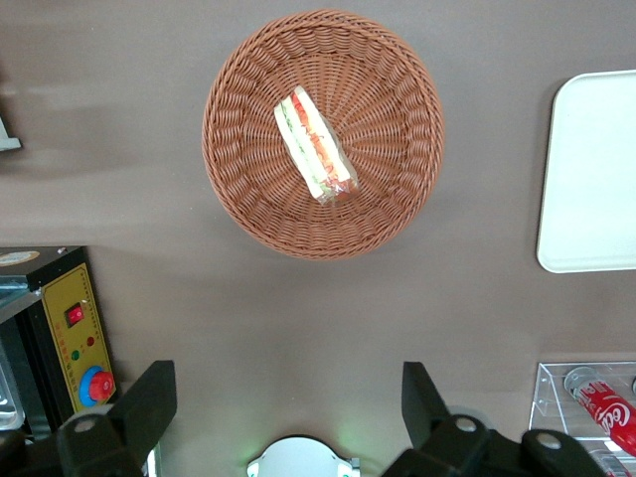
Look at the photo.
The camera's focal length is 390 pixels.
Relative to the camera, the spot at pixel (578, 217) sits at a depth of 21.0 in.
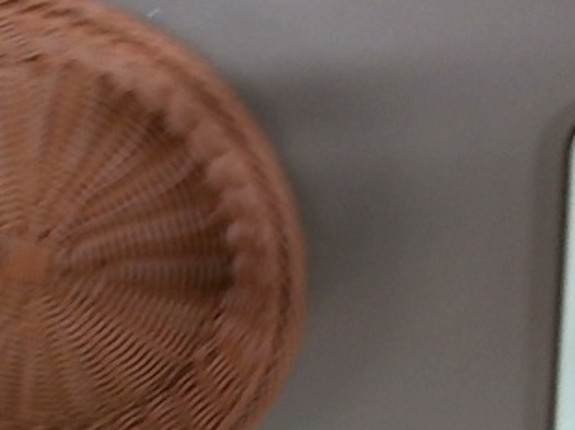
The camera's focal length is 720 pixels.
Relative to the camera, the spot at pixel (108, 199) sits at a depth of 15.1 in.
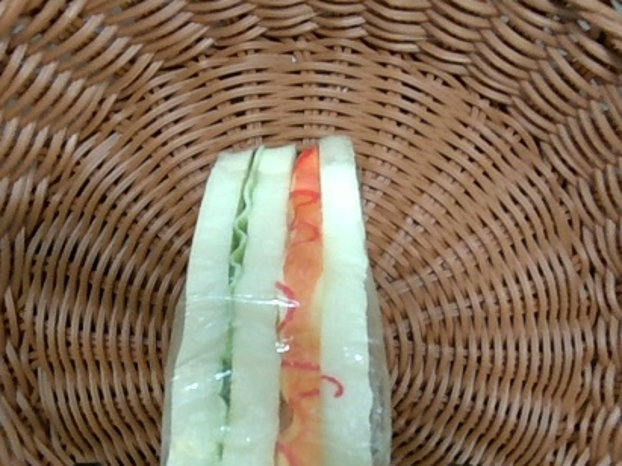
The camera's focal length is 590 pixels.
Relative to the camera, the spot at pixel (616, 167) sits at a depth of 7.6 in.
